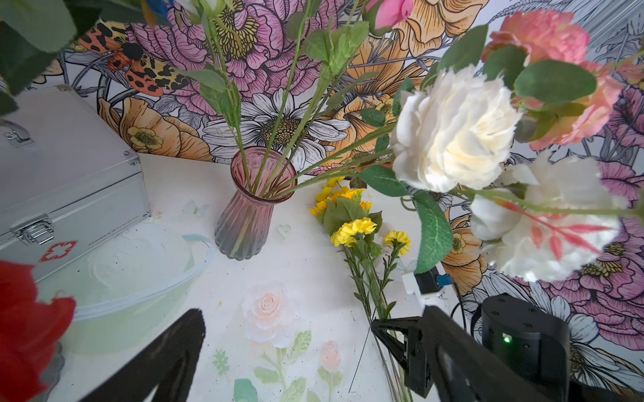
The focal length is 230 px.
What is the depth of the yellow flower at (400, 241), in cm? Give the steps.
Physical span ≈ 7.3 cm
Edge pixels: (388, 233), (409, 248)
Apparent span = sqrt((409 - 388)^2 + (248 - 233)^2) = 26 px
Distance = focal length * physical span / apparent span = 230 * 7.3 / 26 = 64.6 cm
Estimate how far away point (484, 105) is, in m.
0.12
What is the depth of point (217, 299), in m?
0.41
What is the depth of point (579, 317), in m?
0.49
